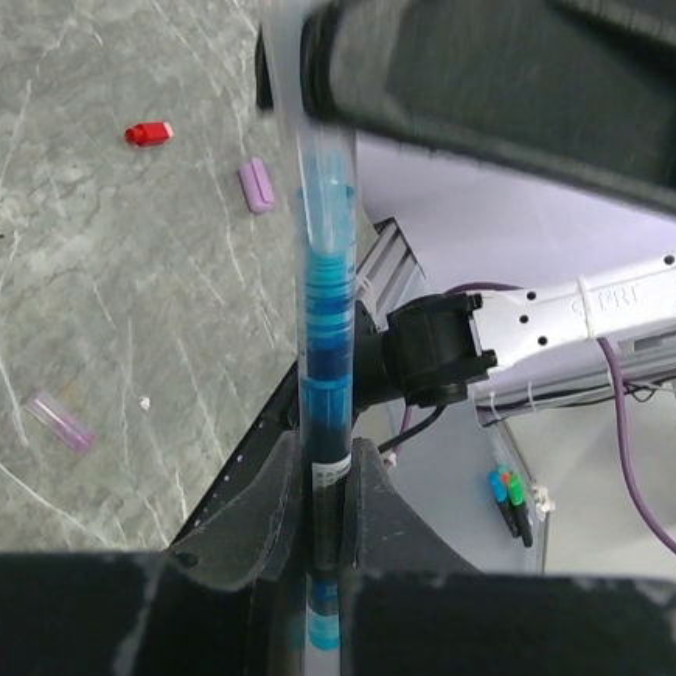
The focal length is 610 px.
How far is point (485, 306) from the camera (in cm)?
47.1
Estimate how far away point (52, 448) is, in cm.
32.3
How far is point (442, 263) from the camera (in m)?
0.800
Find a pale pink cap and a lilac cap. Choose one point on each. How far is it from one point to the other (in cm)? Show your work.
Pale pink cap: at (62, 423), depth ≈ 33.1 cm
Lilac cap: at (257, 187), depth ≈ 52.2 cm
Offset across the image ≈ 20.2 cm
Depth offset = 52.2 - 33.1 = 19.1 cm
Total distance = √(offset across the image² + depth offset²) = √(20.2² + 19.1²) = 27.8 cm
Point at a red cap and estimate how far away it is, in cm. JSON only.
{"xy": [148, 134], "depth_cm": 42.5}
